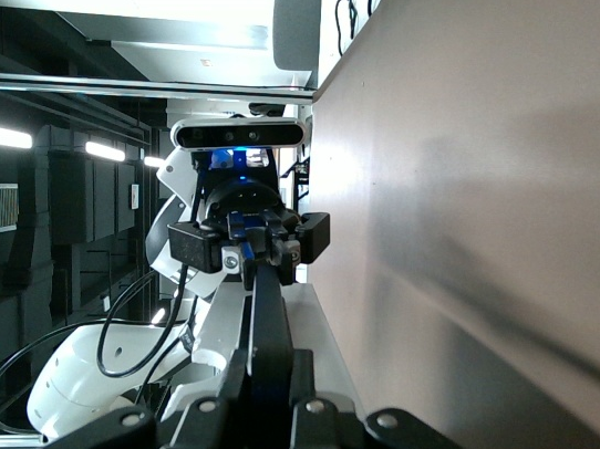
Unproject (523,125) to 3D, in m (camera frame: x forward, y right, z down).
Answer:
(0.253, 0.133, -0.059)

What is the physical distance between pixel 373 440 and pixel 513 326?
0.616 feet

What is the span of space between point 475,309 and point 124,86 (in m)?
1.250

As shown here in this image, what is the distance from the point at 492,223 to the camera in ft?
0.936

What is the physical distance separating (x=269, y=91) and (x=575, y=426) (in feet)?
4.100

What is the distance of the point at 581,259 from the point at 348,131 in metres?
0.632

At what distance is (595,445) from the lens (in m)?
0.193

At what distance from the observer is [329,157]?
3.352ft

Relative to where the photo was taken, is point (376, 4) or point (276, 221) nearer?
point (276, 221)

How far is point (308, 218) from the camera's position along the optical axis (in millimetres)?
322

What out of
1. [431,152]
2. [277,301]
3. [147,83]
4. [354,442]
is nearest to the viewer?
[354,442]

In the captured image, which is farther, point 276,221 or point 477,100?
point 477,100

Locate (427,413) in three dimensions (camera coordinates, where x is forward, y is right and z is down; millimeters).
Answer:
(389, 116, 172)

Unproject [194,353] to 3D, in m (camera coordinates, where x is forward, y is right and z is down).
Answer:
(0.208, -0.051, 0.062)

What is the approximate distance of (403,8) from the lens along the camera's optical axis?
1.645ft

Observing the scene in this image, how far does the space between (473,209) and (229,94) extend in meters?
1.123

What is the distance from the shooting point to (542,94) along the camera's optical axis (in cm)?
23.5

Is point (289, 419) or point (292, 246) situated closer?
point (289, 419)

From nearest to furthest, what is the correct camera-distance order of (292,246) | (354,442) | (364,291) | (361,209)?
(354,442)
(292,246)
(364,291)
(361,209)

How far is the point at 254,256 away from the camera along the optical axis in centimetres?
25.8

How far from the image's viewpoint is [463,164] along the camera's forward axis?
330mm

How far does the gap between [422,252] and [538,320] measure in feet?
0.598

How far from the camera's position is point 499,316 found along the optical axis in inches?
10.71
